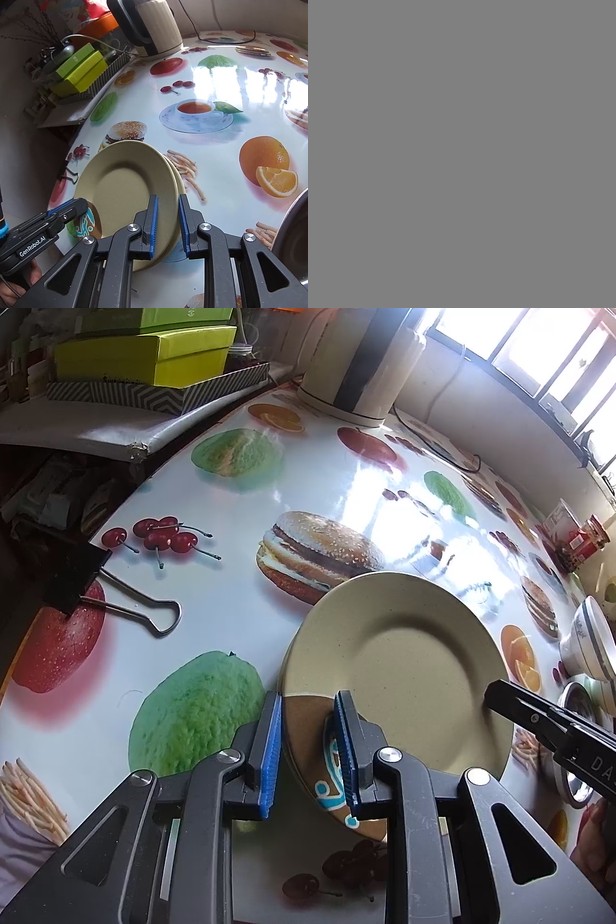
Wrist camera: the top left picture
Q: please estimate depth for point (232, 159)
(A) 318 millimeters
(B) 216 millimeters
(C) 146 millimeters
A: C
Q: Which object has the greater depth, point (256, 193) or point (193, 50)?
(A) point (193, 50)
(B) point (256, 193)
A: A
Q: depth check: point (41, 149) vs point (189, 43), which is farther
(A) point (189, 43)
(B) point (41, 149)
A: B
